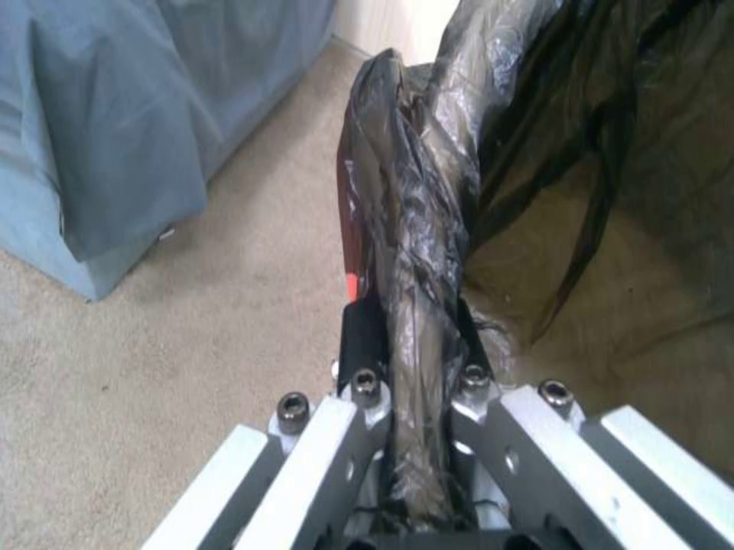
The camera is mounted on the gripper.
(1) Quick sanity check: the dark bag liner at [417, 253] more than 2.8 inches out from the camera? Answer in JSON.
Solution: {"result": true}
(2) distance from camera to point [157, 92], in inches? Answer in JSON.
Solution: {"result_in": 11.5}
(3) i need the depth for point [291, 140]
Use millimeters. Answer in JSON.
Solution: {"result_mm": 710}
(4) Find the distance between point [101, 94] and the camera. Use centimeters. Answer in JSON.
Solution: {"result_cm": 25.7}
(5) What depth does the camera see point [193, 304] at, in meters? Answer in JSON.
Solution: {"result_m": 0.512}
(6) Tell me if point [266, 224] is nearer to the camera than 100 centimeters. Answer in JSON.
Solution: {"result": true}
